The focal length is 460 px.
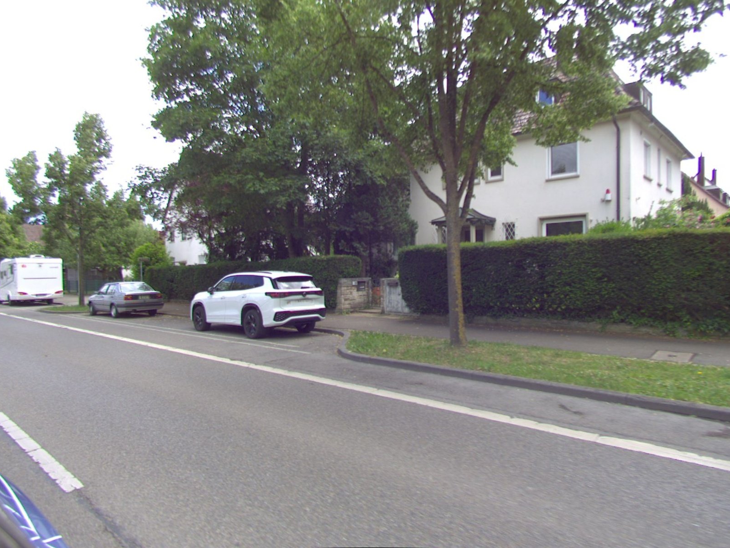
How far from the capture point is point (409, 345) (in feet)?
30.8

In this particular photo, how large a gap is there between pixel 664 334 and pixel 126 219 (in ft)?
75.2

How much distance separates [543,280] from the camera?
34.4 feet

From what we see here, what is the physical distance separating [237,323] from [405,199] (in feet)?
32.1

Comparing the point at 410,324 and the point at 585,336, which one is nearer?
the point at 585,336

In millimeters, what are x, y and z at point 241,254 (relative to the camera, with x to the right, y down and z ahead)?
(-7765, -1188, 28884)

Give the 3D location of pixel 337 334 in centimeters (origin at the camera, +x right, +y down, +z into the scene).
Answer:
(-71, 152, 1186)

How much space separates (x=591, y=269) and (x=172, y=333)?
11259 millimetres

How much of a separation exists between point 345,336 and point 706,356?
7132 mm

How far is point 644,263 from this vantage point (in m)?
8.91

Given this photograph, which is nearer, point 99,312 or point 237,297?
point 237,297

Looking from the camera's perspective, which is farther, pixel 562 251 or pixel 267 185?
pixel 267 185

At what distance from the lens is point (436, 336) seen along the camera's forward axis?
34.7 feet

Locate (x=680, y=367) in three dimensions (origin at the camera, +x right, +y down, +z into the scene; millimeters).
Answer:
(4708, 1355, 6668)

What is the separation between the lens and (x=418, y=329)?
11769mm

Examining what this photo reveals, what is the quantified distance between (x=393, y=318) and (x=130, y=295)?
1062 cm

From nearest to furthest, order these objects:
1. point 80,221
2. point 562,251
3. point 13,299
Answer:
1. point 562,251
2. point 80,221
3. point 13,299

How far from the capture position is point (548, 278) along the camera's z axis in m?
10.7

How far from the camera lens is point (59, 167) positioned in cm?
2038

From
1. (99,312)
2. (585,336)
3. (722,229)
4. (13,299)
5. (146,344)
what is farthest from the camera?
(13,299)

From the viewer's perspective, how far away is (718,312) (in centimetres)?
839

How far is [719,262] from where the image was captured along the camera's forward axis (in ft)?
26.5

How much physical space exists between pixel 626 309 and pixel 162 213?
21.6 m
